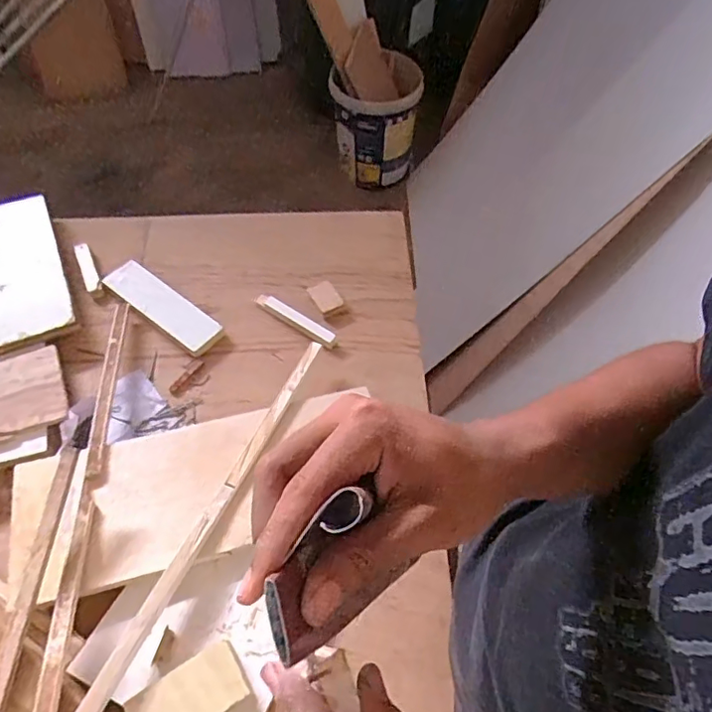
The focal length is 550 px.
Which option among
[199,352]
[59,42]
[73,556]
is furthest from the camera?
[59,42]

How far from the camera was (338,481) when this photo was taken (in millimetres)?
237

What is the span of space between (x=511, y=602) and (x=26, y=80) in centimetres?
221.4

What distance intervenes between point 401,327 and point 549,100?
617 mm

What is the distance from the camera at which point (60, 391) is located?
2.465 feet

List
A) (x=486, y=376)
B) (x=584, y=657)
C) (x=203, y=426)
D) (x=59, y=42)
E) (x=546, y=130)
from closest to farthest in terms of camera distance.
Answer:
(x=584, y=657)
(x=203, y=426)
(x=546, y=130)
(x=486, y=376)
(x=59, y=42)

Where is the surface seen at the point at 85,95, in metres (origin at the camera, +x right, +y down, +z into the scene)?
(-0.905, -0.872, 1.978)

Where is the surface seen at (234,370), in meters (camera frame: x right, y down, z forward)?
(-0.170, 0.023, 0.799)

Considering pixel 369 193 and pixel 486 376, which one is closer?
pixel 486 376

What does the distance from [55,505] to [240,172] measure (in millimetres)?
1725

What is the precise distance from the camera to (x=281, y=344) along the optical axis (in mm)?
827

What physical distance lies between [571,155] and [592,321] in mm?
436

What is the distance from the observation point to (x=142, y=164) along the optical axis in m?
2.127

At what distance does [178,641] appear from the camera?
587 millimetres

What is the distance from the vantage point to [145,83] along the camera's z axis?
1965 mm

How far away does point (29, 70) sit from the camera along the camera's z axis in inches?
75.23

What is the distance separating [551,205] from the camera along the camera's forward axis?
1.417 metres

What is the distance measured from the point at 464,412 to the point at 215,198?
4.150 ft

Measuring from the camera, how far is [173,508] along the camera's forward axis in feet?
2.152

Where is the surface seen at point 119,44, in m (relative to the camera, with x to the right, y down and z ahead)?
(-0.756, -1.000, 1.893)

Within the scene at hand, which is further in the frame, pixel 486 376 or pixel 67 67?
pixel 67 67

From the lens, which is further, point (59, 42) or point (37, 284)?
point (59, 42)

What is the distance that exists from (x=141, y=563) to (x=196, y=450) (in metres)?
0.142
